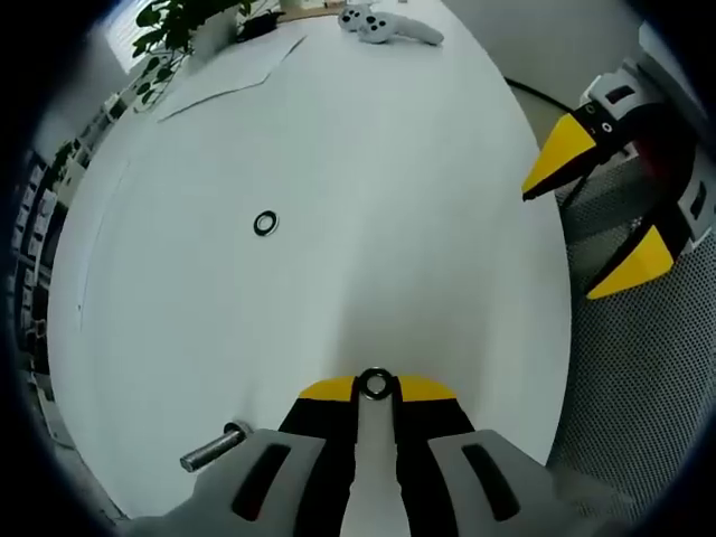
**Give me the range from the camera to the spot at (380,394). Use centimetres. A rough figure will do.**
12 centimetres

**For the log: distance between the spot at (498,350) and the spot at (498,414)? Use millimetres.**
43 millimetres

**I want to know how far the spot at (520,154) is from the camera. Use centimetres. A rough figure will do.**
16 centimetres

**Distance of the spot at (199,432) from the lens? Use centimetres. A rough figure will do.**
11 centimetres

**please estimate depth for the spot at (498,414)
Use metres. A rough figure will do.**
0.11 metres

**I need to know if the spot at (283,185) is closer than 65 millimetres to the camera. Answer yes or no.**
no

